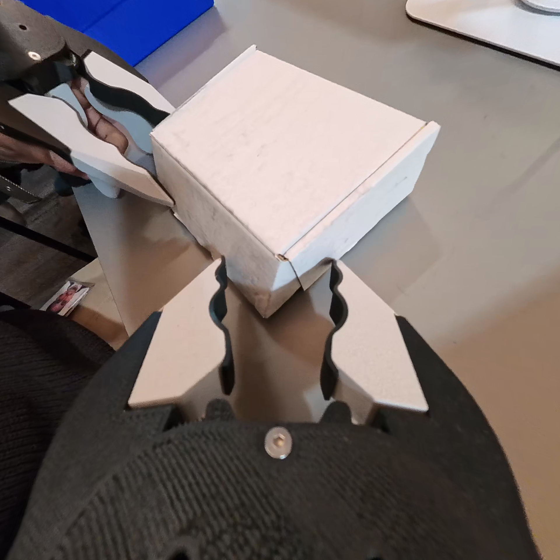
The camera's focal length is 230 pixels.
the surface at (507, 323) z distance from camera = 130 millimeters.
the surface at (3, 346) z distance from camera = 205 millimeters.
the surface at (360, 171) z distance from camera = 119 millimeters.
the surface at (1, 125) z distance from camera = 141 millimeters.
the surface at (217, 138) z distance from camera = 148 millimeters.
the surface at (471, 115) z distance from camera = 180 millimeters.
